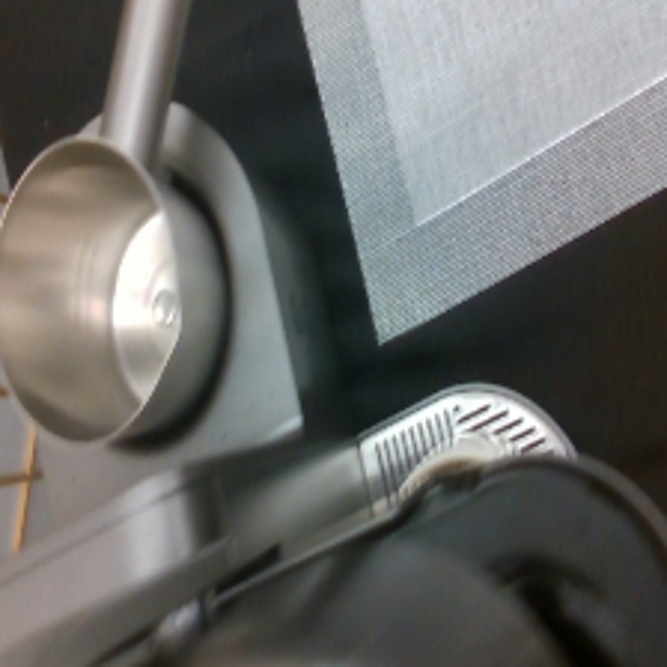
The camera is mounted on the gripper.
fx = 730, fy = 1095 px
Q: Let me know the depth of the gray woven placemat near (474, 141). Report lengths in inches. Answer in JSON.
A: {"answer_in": 18.8}
